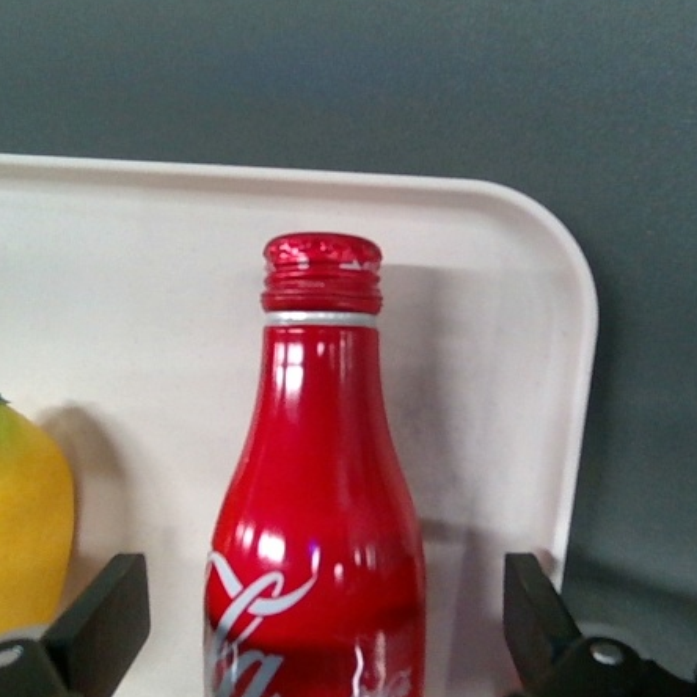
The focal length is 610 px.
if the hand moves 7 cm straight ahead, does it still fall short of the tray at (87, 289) no
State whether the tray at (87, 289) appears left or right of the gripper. I'm going with left.
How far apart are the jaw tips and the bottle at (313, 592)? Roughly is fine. The fingertips are 3 cm from the bottle at (313, 592).
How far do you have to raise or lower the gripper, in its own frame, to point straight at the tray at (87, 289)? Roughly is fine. For the arm to point straight at the tray at (87, 289), its up/down shift in the gripper frame is 7 cm up.
